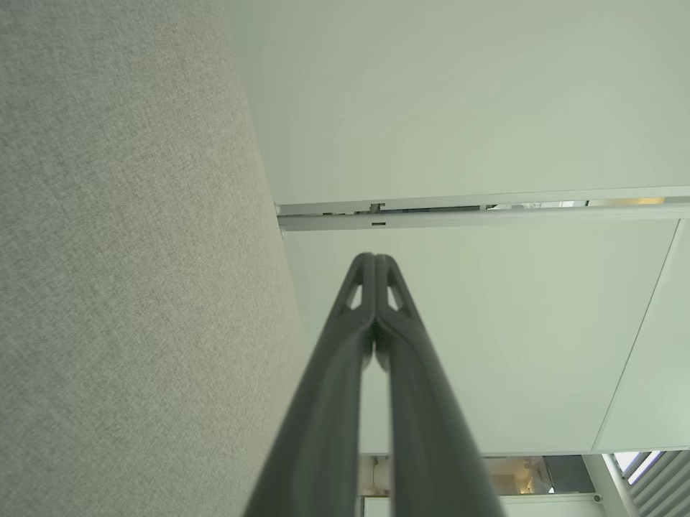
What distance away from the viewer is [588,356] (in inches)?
39.79

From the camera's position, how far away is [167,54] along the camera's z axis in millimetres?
243

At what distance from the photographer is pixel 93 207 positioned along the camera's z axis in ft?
0.602

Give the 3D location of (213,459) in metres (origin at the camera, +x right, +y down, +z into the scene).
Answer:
(-0.107, 0.165, 0.292)

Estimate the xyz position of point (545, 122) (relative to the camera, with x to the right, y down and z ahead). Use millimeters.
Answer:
(417, -284, 693)

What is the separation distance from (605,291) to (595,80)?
544 millimetres

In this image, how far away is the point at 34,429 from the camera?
0.157 metres

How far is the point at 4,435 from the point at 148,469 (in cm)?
9.9

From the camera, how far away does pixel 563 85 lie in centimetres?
65.2

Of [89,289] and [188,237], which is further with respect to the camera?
[188,237]

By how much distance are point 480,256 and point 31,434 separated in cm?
87.9

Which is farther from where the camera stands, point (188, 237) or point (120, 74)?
point (188, 237)

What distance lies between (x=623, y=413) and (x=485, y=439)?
46.6 cm

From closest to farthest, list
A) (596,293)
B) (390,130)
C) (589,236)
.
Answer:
1. (390,130)
2. (589,236)
3. (596,293)

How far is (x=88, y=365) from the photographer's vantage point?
0.182 m

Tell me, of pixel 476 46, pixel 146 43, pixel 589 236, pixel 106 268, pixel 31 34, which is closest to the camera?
pixel 31 34

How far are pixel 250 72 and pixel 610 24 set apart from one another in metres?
0.695

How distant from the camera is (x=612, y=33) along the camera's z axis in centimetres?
59.4

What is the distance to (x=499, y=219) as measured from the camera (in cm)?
82.0

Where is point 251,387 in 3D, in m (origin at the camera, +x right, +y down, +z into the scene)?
(-0.094, 0.131, 0.363)

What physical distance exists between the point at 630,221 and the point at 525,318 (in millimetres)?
358

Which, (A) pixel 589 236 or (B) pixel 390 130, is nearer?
(B) pixel 390 130

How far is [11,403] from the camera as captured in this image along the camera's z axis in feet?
0.485
